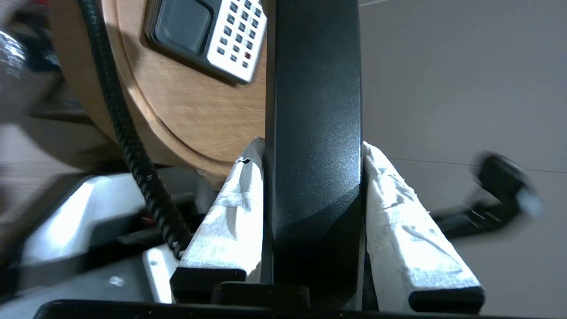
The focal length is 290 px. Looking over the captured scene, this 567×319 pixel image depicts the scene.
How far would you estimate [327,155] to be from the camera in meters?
0.116

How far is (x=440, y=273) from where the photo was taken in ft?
0.239

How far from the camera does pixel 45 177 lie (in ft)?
2.404

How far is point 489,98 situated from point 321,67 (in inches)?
34.30

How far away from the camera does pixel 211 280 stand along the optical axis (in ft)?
0.239

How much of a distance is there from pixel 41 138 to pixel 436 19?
1.158 m

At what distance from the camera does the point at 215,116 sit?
1.361 ft

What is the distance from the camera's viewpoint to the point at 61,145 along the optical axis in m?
0.758

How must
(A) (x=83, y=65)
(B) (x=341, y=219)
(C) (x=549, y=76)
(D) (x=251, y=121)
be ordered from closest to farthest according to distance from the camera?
(B) (x=341, y=219) → (A) (x=83, y=65) → (D) (x=251, y=121) → (C) (x=549, y=76)

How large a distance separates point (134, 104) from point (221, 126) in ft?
0.444

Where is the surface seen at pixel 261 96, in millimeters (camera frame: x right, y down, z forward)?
(-44, -117, 489)

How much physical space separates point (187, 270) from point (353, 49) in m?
0.104

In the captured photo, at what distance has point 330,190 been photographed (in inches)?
4.48

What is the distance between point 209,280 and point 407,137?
36.65 inches

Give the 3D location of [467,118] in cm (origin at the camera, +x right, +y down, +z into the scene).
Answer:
(51.6, -13.2, 81.0)

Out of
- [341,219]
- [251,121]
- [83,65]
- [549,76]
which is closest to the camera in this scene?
[341,219]

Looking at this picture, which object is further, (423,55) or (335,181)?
(423,55)

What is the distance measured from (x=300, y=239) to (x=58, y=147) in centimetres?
90.0

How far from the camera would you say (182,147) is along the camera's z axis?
363mm

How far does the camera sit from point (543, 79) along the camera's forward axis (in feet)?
2.462

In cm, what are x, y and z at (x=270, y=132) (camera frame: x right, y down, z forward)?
(-0.7, -1.3, 11.8)

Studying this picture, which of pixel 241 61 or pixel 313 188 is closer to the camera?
pixel 313 188

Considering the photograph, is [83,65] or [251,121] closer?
[83,65]
